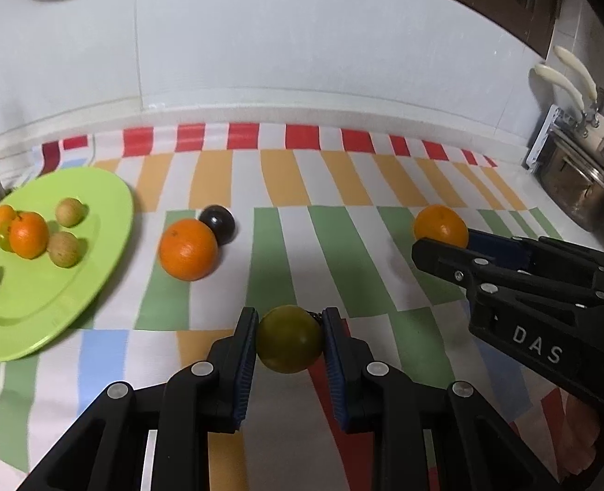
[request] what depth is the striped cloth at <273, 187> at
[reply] 27.2 cm
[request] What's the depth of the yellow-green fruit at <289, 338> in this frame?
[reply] 10.2 cm
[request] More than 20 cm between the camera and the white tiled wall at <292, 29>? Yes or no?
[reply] yes
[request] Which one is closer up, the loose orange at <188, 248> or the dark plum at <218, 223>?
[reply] the loose orange
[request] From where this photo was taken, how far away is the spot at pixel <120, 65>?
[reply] 23.9 cm
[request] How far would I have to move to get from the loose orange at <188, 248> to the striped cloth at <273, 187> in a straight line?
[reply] 12.6 cm
